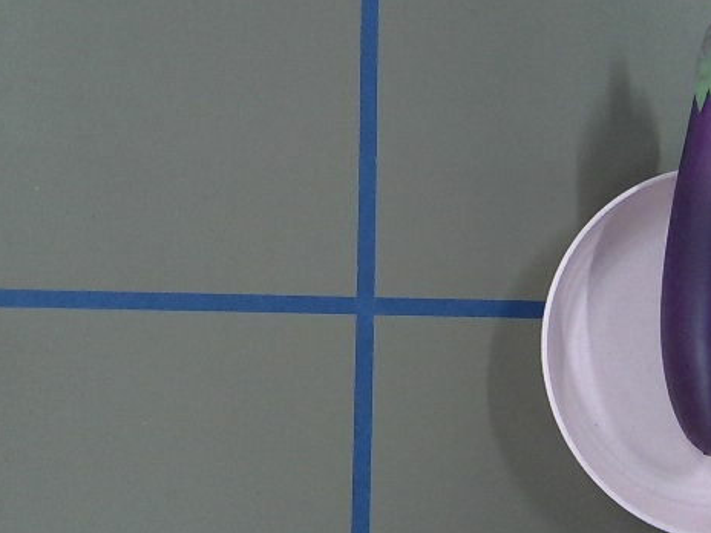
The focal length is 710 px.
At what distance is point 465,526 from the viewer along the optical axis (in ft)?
1.285

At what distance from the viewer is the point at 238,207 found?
40.7cm

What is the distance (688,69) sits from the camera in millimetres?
424

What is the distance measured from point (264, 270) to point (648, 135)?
23.8 centimetres

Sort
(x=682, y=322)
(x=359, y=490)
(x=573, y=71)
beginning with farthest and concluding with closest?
1. (x=573, y=71)
2. (x=359, y=490)
3. (x=682, y=322)

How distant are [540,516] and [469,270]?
5.64 inches

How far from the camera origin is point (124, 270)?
15.79 inches

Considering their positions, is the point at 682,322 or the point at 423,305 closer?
the point at 682,322

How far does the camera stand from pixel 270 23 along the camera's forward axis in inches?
16.47

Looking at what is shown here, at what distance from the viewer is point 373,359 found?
0.400 meters

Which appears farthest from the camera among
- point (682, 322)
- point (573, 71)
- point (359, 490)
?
point (573, 71)

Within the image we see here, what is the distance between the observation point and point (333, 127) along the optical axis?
41.3 cm

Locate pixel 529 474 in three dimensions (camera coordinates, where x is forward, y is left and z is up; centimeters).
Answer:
(39.6, -9.7, -11.6)

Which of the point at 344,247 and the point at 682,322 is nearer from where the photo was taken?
the point at 682,322

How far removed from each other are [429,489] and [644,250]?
0.182 metres

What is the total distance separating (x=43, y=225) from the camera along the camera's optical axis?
1.320ft

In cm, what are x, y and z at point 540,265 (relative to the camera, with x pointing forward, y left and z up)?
(40.8, -10.6, 0.0)

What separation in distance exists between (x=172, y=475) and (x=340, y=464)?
9.3 centimetres

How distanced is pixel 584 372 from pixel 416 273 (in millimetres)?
110

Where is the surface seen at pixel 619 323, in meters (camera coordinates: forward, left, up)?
(0.402, -0.150, -0.033)

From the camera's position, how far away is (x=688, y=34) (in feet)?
1.398

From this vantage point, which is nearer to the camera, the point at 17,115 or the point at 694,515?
the point at 694,515
